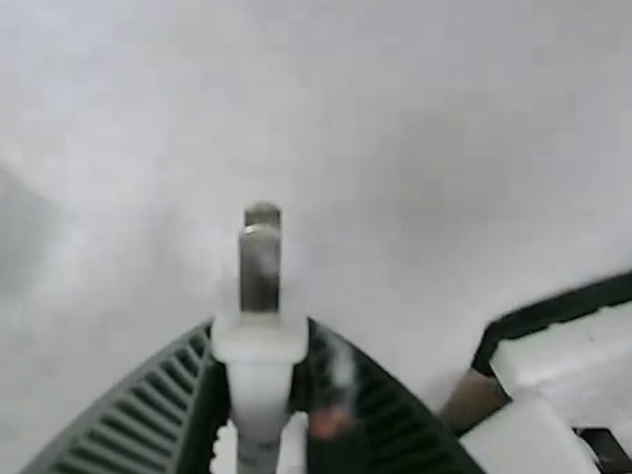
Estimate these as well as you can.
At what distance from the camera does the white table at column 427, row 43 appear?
Around 13.8 cm
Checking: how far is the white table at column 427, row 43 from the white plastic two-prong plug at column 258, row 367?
Around 7.9 cm
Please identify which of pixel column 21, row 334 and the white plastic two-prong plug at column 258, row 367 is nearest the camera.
The white plastic two-prong plug at column 258, row 367
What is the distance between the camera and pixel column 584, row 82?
Around 15.1 cm
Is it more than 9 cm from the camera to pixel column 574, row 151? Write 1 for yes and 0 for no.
1
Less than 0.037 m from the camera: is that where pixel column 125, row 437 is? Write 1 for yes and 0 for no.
0
